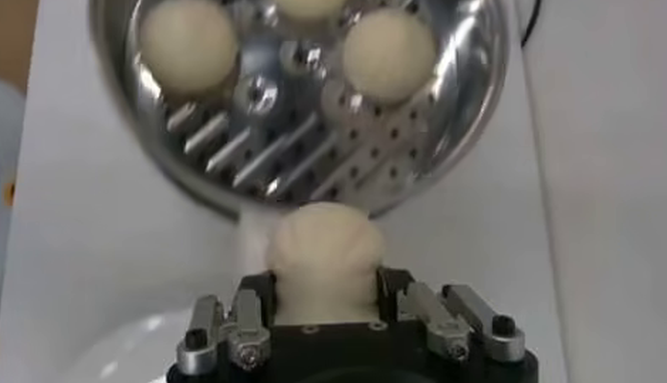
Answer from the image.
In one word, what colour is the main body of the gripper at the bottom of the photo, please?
Black
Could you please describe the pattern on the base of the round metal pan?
It has small round holes and slanted raised ridges.
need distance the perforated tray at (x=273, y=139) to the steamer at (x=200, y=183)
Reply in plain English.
In the real scene, the perforated tray at (x=273, y=139) and the steamer at (x=200, y=183) are separated by 8.3 cm, point to point.
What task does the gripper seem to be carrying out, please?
It seems to be moving a pale, bun-like item to or from a round metal steamer.
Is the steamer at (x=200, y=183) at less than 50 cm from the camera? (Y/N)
Y
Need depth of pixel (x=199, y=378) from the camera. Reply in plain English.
The distance between the camera and pixel (x=199, y=378) comes out to 14.0 cm.
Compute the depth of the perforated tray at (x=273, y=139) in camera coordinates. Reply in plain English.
In camera coordinates, the perforated tray at (x=273, y=139) has a depth of 37.7 cm.
